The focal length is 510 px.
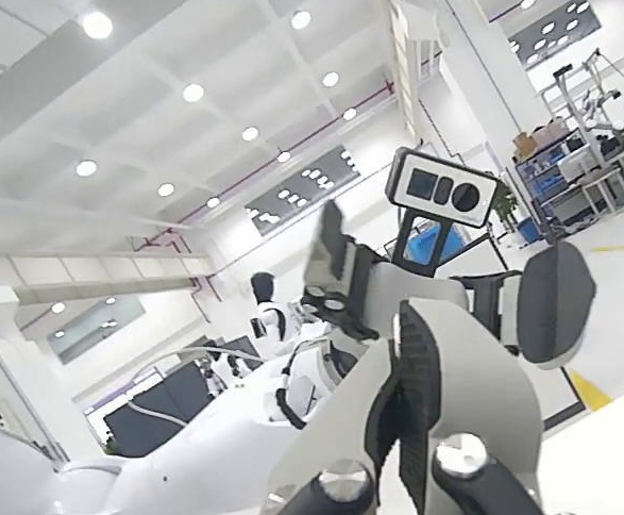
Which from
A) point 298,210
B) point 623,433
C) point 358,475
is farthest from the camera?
point 298,210

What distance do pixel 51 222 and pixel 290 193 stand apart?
2.65 m

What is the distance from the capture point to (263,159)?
6.59 metres

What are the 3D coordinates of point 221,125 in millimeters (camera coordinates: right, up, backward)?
(-896, 1359, -5592)

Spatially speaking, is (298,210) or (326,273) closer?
(326,273)

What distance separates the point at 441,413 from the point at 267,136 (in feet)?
20.85

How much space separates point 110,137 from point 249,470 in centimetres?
493.3

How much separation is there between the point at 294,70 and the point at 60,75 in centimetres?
231.8

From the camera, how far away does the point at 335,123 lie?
260.45 inches

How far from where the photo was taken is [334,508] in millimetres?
73

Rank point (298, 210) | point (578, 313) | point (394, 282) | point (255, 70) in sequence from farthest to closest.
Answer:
1. point (298, 210)
2. point (255, 70)
3. point (394, 282)
4. point (578, 313)

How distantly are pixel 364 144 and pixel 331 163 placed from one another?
0.48 m

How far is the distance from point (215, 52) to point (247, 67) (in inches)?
18.08

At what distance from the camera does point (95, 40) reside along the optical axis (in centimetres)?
387.8

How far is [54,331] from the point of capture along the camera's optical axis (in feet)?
19.71

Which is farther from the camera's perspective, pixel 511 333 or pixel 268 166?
pixel 268 166

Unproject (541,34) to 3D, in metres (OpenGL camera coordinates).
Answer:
(2.827, 2.747, -6.288)

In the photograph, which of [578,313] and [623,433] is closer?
[578,313]

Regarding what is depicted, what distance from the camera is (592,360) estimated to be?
245.9 cm

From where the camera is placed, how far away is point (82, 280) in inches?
223.29

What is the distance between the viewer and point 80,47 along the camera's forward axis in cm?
385.3

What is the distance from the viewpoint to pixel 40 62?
3.80 meters

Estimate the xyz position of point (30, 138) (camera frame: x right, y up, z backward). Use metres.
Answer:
(-2.213, 0.935, -4.365)
